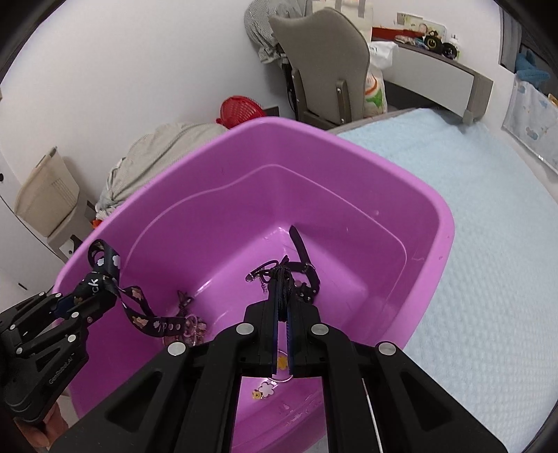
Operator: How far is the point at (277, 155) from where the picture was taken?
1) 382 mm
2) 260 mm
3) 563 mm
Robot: 2
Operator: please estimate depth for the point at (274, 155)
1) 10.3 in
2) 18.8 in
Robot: 1
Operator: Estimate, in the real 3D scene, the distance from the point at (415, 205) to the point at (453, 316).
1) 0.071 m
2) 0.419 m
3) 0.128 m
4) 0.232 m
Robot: 4
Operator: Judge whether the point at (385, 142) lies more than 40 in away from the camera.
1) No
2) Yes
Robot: 1
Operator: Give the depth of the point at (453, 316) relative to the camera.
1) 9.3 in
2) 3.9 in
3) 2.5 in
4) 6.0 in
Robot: 1
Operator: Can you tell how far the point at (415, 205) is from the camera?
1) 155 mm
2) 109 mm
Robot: 1
